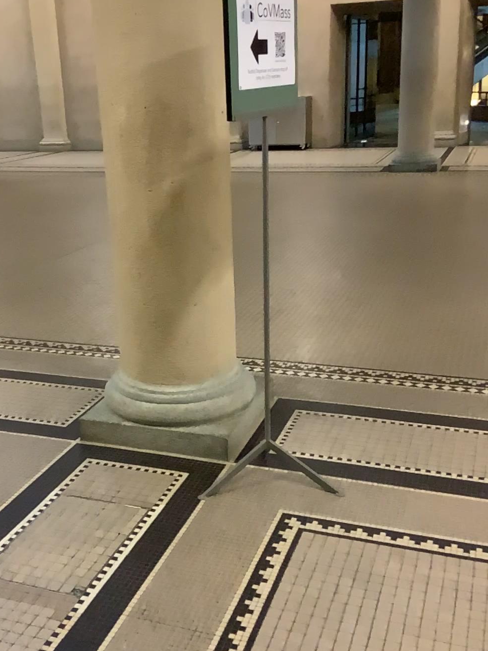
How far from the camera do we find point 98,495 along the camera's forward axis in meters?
3.09

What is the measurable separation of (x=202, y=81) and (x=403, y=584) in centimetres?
202

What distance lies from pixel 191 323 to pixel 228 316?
238 millimetres

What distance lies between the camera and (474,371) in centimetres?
425

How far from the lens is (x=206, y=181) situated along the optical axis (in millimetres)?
3281

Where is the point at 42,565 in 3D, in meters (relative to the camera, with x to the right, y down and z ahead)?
(-0.68, 0.81, 2.64)

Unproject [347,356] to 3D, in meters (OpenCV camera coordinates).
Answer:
(0.58, 0.18, 4.46)

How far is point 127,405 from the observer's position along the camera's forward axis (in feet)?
11.5

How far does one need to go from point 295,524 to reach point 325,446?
65 cm

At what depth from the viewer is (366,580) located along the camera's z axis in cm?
255

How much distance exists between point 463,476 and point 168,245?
150 centimetres

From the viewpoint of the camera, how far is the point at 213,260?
3.38 meters

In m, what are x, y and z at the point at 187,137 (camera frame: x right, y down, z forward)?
(-0.23, -0.76, 3.19)

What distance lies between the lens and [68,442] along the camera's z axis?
11.7ft

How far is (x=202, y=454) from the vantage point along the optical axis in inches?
132

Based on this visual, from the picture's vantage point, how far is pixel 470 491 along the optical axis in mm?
3062

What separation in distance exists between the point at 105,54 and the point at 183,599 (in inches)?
81.1
